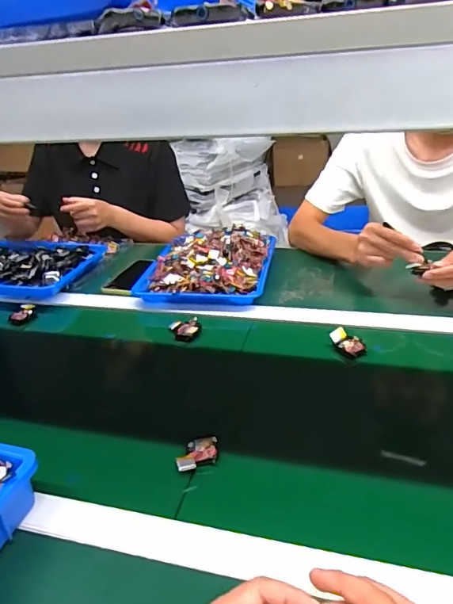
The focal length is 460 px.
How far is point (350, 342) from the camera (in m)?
0.68
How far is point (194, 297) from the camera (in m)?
0.92
